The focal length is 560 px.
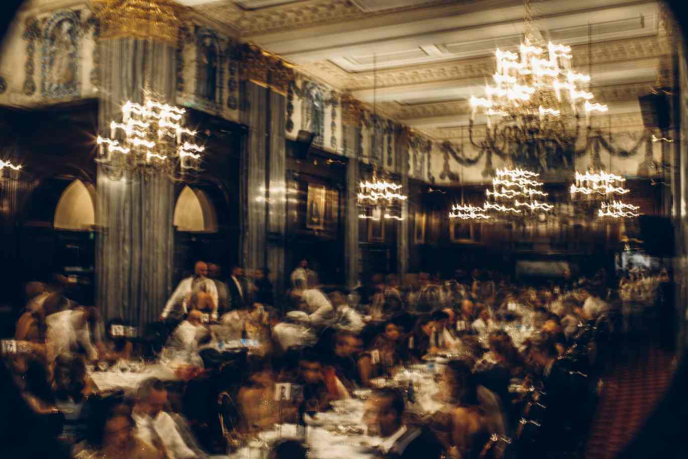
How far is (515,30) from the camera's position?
24.8ft

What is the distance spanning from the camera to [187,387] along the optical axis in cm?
384

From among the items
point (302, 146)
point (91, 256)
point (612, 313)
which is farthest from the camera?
point (302, 146)

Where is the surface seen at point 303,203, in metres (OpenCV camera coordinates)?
(-0.71, -0.45, 9.61)

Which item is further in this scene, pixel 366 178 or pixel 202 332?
pixel 366 178

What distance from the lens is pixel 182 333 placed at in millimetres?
5348

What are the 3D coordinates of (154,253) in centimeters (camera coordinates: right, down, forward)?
(-228, 29, 667)

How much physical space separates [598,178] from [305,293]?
4.68 meters

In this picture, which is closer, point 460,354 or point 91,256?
point 460,354

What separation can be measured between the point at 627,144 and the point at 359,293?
491 cm

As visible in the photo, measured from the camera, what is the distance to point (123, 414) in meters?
2.88

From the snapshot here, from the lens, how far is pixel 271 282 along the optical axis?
8859 mm

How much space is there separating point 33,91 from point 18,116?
0.33 meters

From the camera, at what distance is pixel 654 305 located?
752 centimetres

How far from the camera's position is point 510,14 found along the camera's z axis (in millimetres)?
6957

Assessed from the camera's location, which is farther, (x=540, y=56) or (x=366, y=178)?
(x=366, y=178)

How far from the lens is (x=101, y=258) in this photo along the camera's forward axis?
6.36 meters

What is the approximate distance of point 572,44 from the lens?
8.12 metres

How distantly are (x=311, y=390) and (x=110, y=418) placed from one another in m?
1.57

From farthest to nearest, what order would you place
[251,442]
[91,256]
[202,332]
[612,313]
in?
[612,313] → [91,256] → [202,332] → [251,442]

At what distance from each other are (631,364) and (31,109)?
8318 millimetres

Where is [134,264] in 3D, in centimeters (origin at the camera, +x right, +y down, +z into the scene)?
(-244, 41, 646)

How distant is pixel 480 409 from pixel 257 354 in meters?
2.35
